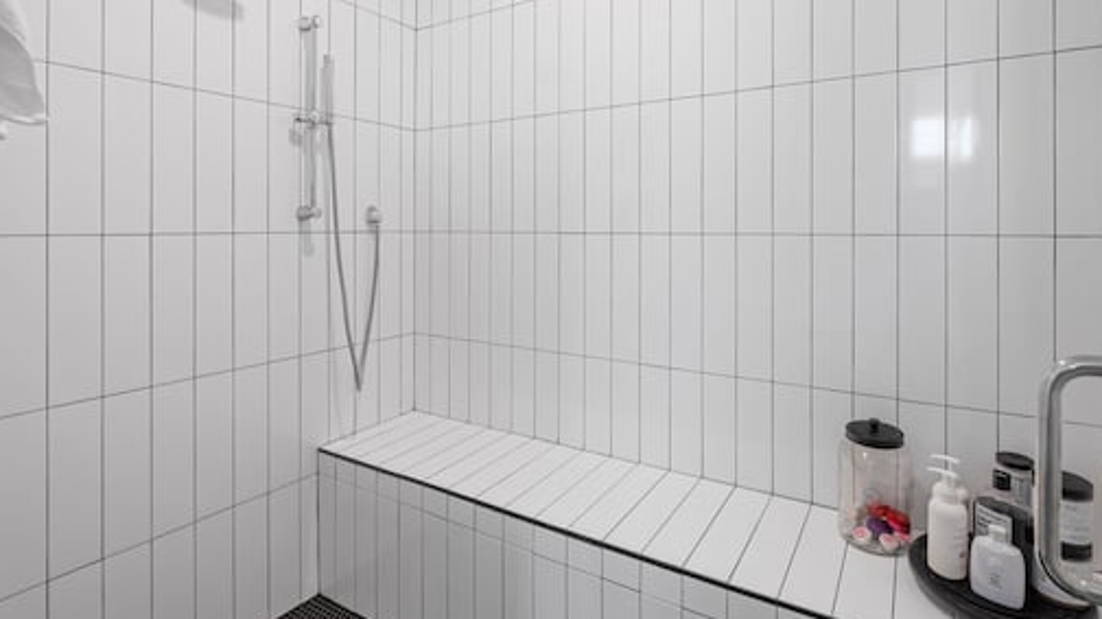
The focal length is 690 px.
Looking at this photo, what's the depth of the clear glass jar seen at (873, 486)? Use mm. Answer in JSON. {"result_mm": 1348}
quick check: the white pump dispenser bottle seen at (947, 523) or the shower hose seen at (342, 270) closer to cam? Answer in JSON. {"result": "white pump dispenser bottle"}
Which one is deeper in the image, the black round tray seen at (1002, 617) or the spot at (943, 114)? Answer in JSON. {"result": "spot at (943, 114)"}
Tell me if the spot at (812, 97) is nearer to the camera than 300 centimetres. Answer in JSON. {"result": true}
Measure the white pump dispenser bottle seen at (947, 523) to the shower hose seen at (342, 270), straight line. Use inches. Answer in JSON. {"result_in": 59.4}
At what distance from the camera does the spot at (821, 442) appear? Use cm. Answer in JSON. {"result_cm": 146.8}
